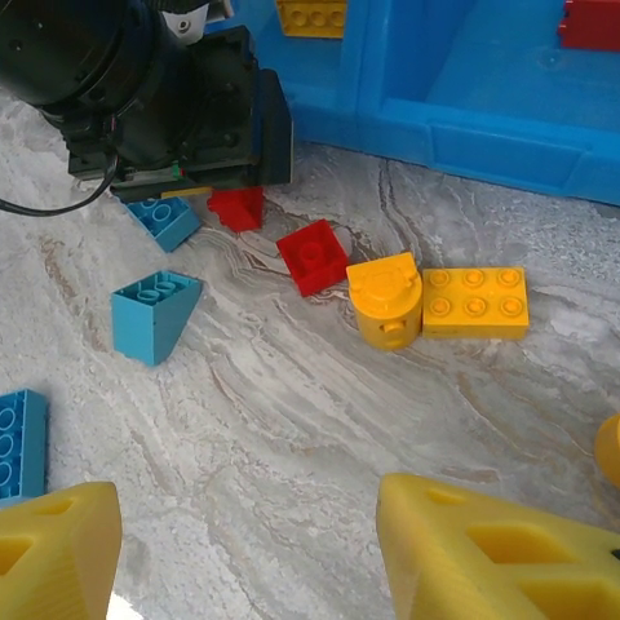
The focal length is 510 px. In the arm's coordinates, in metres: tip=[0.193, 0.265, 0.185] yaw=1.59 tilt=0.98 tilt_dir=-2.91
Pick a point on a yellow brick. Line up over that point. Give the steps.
Yellow brick: at (475, 301)
Spot straight below the gripper: (360, 551)
Gap right in the image ~ 0.073 m
Gap up in the image ~ 0.106 m
Image right, in the arm's axes = (cos(yaw), sin(yaw)) = (cos(1.59), sin(1.59)) = (-0.019, 1.000)
Image up, in the arm's axes = (-sin(yaw), cos(yaw)) = (-1.000, -0.019)
Move = gap right * image right + gap up * image up = 0.073 * (-0.019, 1.000) + 0.106 * (-1.000, -0.019) = (-0.107, 0.071) m
Goal = tip + move = (0.193, 0.265) + (-0.107, 0.071) = (0.086, 0.336) m
Length of the move = sqrt((-0.107)**2 + 0.071**2) = 0.128 m
Already lined up (within 0.02 m)? 0.128 >= 0.02, so no
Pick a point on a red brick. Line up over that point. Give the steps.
Red brick: at (314, 253)
Spot straight below the gripper: (360, 551)
Gap right in the image ~ -0.003 m
Gap up in the image ~ 0.153 m
Image right, in the arm's axes = (cos(yaw), sin(yaw)) = (cos(1.59), sin(1.59)) = (-0.019, 1.000)
Image up, in the arm's axes = (-sin(yaw), cos(yaw)) = (-1.000, -0.019)
Move = gap right * image right + gap up * image up = -0.003 * (-0.019, 1.000) + 0.153 * (-1.000, -0.019) = (-0.153, -0.006) m
Goal = tip + move = (0.193, 0.265) + (-0.153, -0.006) = (0.040, 0.259) m
Length of the move = sqrt((-0.153)**2 + (-0.006)**2) = 0.153 m
Already lined up (within 0.02 m)? 0.153 >= 0.02, so no
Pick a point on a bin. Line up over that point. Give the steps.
Bin: at (473, 129)
Spot straight below the gripper: (360, 551)
Gap right in the image ~ 0.087 m
Gap up in the image ~ 0.182 m
Image right, in the arm's axes = (cos(yaw), sin(yaw)) = (cos(1.59), sin(1.59)) = (-0.019, 1.000)
Image up, in the arm's axes = (-sin(yaw), cos(yaw)) = (-1.000, -0.019)
Move = gap right * image right + gap up * image up = 0.087 * (-0.019, 1.000) + 0.182 * (-1.000, -0.019) = (-0.184, 0.084) m
Goal = tip + move = (0.193, 0.265) + (-0.184, 0.084) = (0.009, 0.349) m
Length of the move = sqrt((-0.184)**2 + 0.084**2) = 0.202 m
Already lined up (within 0.02 m)? 0.202 >= 0.02, so no
